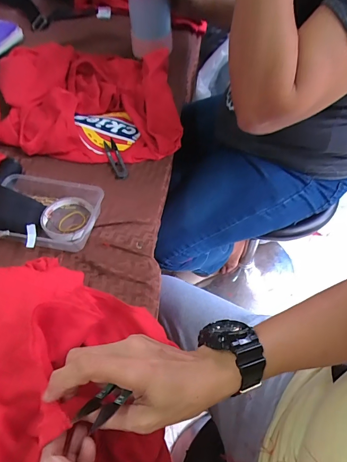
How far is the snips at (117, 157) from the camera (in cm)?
60.9
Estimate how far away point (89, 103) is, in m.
0.638
